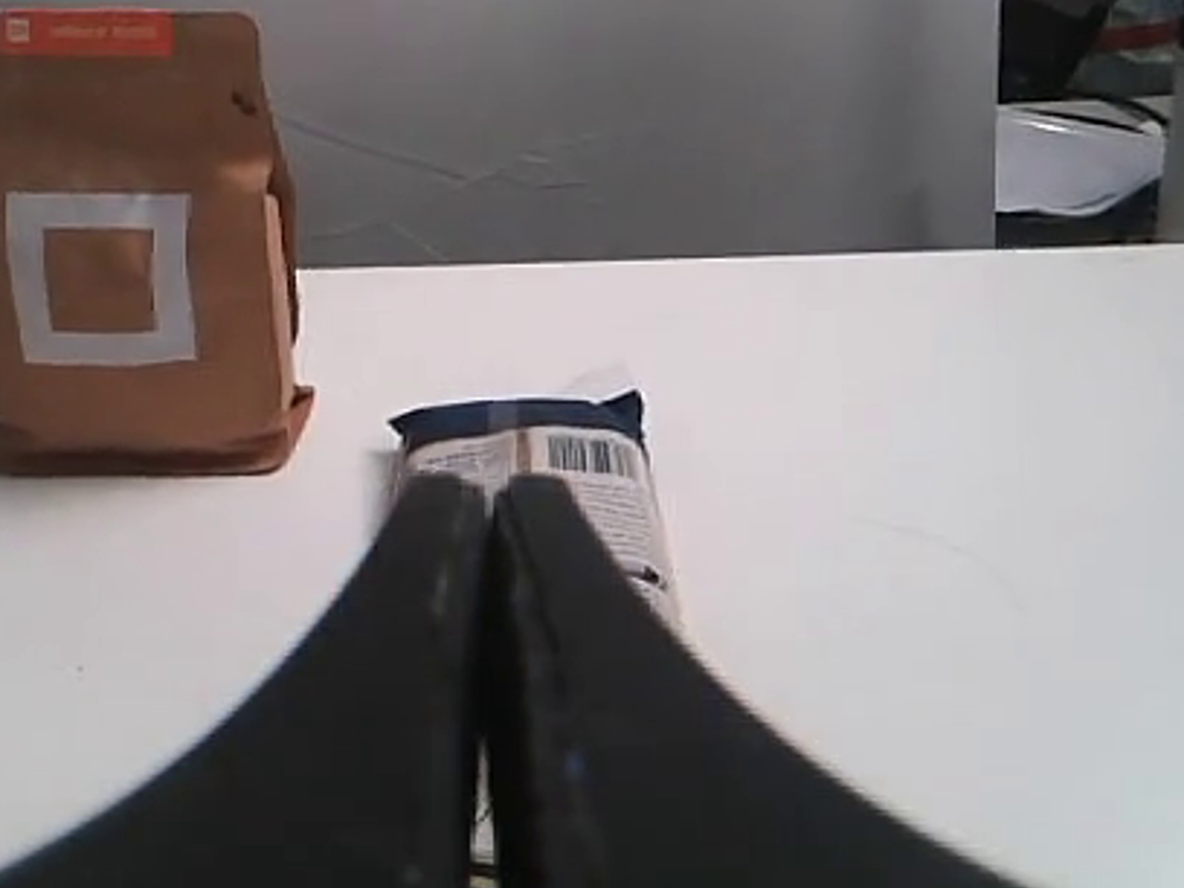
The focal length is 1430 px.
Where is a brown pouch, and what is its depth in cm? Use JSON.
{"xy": [111, 178], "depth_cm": 54.5}
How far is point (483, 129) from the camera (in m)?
1.004
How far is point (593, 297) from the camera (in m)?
0.700
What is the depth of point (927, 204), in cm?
101.9
